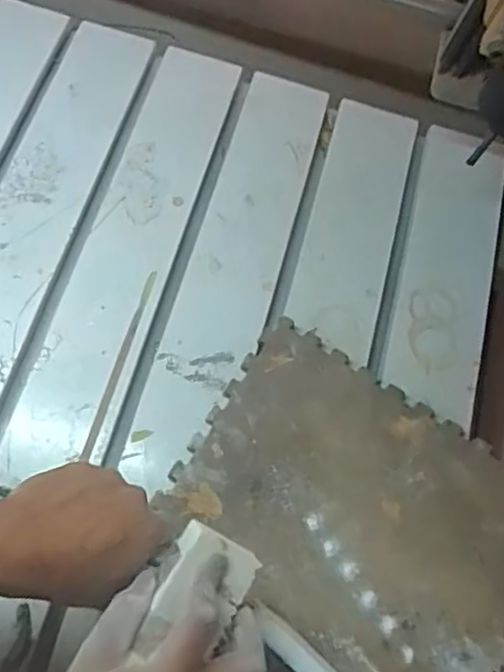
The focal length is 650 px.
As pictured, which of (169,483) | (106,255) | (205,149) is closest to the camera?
(169,483)

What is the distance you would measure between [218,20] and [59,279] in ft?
1.712

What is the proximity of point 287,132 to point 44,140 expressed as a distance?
0.262 m

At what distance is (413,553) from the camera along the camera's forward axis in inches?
22.28

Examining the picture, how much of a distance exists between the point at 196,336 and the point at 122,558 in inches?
9.75

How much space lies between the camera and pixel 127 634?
395 millimetres

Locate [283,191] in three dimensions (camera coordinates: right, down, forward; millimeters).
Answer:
(30, -153, 693)

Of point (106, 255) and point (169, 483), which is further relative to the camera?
point (106, 255)

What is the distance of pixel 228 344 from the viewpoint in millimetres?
610

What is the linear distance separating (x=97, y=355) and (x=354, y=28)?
1.977 ft

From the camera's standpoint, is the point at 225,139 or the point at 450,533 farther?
the point at 225,139

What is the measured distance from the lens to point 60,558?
0.382 meters

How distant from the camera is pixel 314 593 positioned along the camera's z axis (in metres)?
0.542

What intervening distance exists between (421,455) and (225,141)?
37.9 cm

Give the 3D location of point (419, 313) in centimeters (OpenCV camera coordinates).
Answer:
(16.2, -2.2, 66.1)

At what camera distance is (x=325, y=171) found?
723 mm

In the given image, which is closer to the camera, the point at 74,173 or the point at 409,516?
the point at 409,516

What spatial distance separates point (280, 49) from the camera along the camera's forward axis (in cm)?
94.0

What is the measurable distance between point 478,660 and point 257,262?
1.283 feet

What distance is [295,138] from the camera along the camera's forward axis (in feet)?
2.362

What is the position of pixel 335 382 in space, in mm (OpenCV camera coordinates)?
(73, 42, 607)

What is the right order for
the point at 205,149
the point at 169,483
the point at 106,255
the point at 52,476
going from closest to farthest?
the point at 52,476 → the point at 169,483 → the point at 106,255 → the point at 205,149

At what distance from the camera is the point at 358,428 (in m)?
0.595
